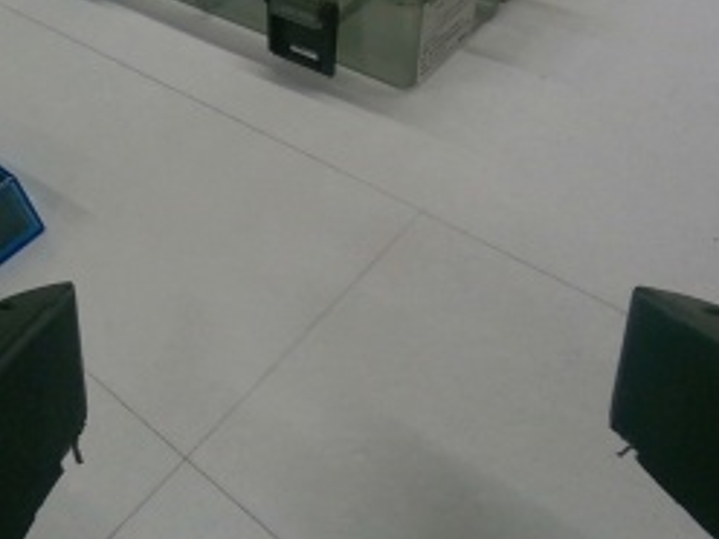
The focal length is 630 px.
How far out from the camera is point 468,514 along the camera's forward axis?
13.1cm

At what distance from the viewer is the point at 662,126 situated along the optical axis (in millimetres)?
206

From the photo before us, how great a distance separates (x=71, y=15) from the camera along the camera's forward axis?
0.831 feet

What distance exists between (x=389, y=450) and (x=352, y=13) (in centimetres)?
13.4

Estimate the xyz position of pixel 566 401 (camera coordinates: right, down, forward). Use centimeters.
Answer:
(4.6, 3.0, 14.7)

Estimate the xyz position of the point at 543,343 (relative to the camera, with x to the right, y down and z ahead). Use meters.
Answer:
(0.044, 0.018, 0.156)

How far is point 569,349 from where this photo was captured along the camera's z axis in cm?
15.5

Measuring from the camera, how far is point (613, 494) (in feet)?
0.44

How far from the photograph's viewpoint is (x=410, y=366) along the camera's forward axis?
0.15 metres

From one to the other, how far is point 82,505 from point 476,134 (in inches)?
6.02

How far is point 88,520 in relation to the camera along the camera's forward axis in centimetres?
12.7

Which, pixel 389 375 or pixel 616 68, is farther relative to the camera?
pixel 616 68

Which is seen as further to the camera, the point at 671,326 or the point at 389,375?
the point at 389,375

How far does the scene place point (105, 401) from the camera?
14.5 centimetres

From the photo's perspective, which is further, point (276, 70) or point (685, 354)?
point (276, 70)

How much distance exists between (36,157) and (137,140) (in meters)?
0.03

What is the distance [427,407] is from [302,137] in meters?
0.10
